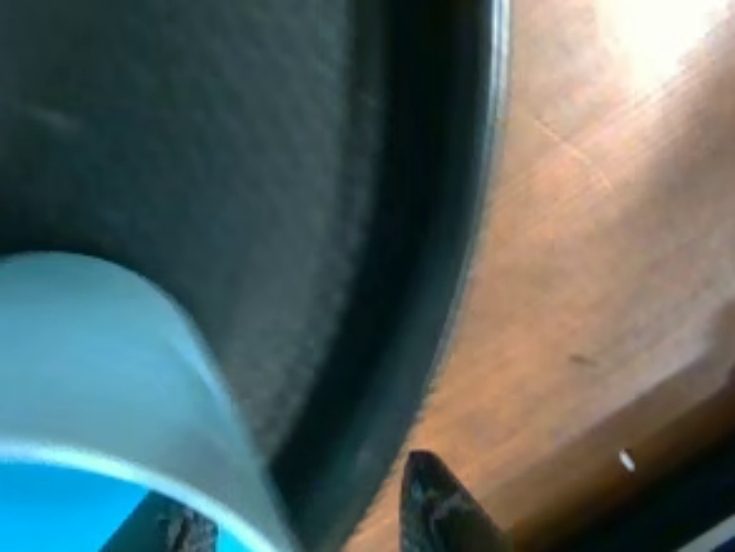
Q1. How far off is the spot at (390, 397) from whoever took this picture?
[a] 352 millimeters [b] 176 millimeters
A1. b

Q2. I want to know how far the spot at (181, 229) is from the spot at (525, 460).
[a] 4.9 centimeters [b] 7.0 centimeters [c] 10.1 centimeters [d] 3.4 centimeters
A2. c

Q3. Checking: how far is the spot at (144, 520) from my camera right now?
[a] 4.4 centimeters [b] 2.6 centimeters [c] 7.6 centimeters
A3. c

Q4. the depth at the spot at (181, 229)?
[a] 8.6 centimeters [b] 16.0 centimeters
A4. b

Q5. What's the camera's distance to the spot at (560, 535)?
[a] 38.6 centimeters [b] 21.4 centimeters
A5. b

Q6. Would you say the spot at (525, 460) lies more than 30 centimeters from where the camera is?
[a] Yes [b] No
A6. b

